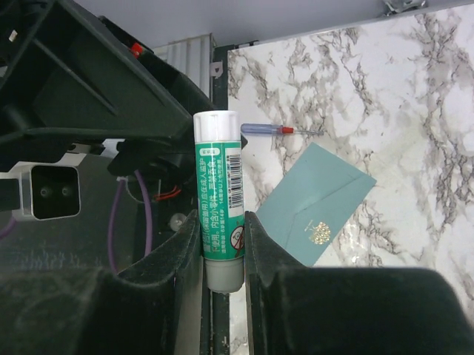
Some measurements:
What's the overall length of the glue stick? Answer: About 0.072 metres
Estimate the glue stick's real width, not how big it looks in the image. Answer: About 0.018 metres
